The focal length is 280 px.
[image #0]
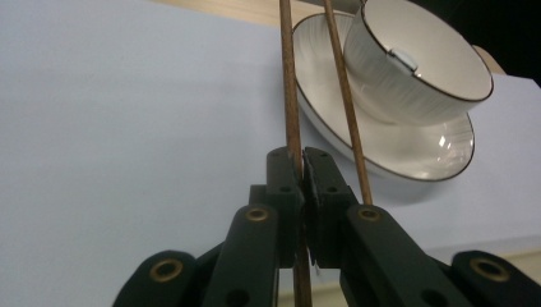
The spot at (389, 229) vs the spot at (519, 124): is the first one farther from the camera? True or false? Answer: false
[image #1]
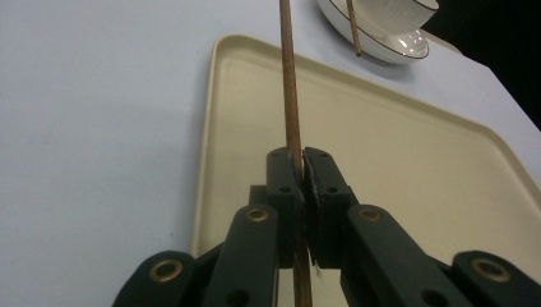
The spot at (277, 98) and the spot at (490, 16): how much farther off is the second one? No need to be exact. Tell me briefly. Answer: Just about 95 centimeters.
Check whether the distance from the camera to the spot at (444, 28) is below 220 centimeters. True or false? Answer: true
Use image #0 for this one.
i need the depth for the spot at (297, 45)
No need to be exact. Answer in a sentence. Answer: The spot at (297, 45) sits about 23 centimeters away.
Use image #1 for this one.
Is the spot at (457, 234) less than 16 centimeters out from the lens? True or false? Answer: false
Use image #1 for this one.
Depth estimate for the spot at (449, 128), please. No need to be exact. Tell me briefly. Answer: Roughly 32 centimeters from the viewpoint.
